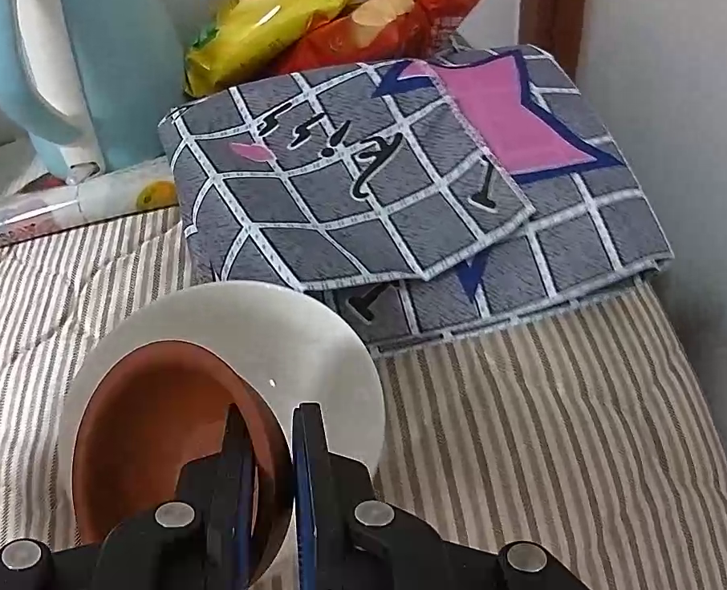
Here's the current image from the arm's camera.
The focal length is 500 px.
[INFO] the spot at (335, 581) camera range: 6.6 cm
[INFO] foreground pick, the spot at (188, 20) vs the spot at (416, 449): The spot at (416, 449)
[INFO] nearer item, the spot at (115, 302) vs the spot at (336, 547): The spot at (336, 547)
